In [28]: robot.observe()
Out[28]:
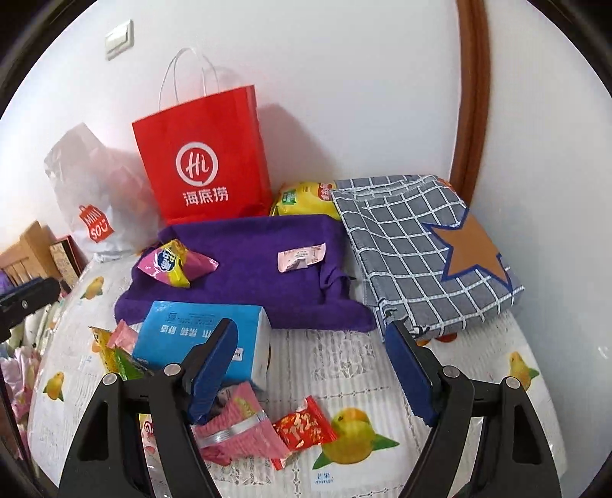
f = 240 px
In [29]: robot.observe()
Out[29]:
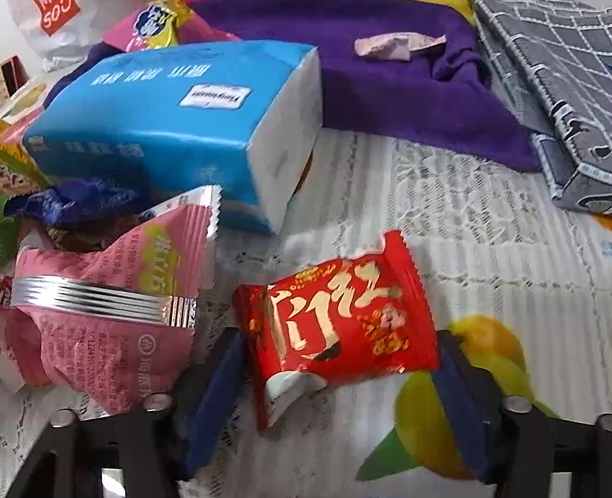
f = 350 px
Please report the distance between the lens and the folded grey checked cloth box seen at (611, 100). I'd say 181 millimetres.
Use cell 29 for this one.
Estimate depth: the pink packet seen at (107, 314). 83 millimetres or so.
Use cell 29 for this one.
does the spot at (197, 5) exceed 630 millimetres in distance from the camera No
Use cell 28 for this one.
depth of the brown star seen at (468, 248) About 332 millimetres from the camera.
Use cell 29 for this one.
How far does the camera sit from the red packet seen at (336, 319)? The camera is 99 millimetres from the red packet seen at (336, 319).
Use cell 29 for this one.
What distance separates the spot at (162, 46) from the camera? Depth: 231 millimetres.
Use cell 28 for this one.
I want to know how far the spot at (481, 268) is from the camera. 300 millimetres from the camera.
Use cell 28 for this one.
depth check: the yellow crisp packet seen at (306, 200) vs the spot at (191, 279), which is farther The yellow crisp packet seen at (306, 200) is the farther one.
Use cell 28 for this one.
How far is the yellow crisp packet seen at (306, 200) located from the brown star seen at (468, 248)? It's about 310 millimetres.
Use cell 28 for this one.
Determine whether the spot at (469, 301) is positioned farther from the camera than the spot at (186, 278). No
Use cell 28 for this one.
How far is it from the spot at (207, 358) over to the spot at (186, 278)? It comes to 287 millimetres.
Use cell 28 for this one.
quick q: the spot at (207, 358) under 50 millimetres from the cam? No
